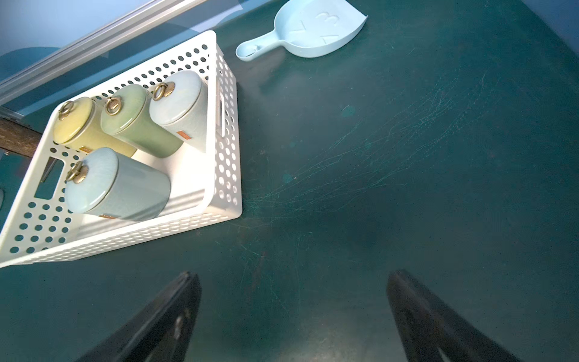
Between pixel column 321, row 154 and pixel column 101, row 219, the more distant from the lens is pixel column 101, row 219.
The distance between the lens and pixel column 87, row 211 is 0.25 metres.
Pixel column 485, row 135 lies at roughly 0.22 metres from the camera.
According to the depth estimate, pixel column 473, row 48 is 0.27 metres from the camera.
